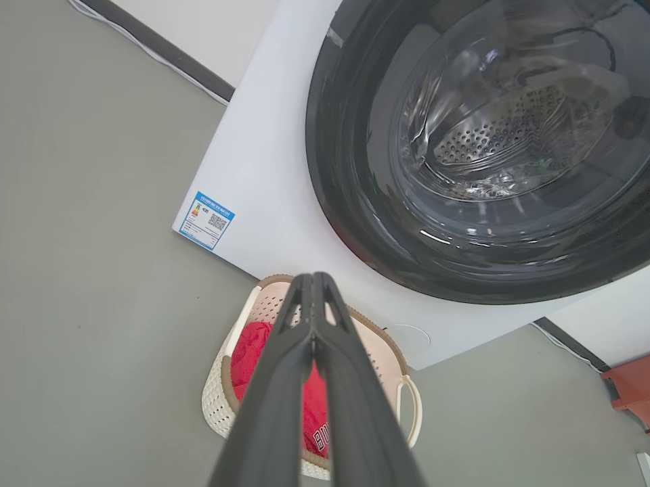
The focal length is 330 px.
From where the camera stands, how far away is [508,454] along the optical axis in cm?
83.5

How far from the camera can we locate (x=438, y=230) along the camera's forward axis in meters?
0.514

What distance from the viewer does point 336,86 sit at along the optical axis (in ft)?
1.207

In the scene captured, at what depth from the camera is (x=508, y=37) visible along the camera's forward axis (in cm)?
36.9

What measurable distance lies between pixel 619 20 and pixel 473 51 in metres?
0.142

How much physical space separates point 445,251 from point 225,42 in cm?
78.0

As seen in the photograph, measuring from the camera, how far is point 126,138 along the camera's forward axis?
2.128 ft

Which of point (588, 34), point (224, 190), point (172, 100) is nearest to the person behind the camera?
point (588, 34)

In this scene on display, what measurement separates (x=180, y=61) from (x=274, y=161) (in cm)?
63.4

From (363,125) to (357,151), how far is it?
3.3cm

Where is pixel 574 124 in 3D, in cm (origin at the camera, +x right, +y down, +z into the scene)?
(32.2, -15.5, 43.5)

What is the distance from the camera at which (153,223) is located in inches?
23.15

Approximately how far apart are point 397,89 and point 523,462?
994mm

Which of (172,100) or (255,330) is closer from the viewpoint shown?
(255,330)

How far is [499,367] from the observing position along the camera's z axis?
1.019 meters

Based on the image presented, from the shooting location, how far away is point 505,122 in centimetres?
45.3

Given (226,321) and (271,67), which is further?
(226,321)

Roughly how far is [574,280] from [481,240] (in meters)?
0.143

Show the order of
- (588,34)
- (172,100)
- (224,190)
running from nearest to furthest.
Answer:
(588,34) → (224,190) → (172,100)

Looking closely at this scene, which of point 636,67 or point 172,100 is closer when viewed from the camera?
point 636,67

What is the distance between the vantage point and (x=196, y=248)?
61.3cm

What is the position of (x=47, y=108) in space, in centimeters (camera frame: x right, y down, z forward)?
(-49.3, -24.1, 57.6)

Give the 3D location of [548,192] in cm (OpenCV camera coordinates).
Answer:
(32.5, -7.4, 48.9)
